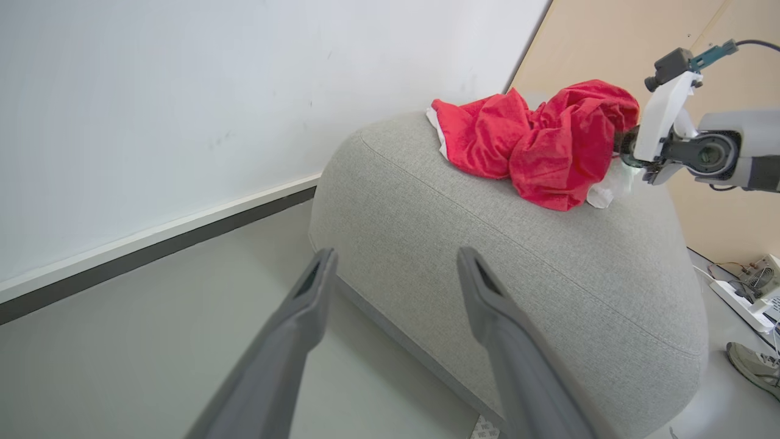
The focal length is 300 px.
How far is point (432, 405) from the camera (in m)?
0.449
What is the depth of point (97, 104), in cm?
32.3
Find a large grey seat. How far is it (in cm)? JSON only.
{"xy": [549, 274], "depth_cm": 31.0}
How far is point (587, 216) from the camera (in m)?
0.360
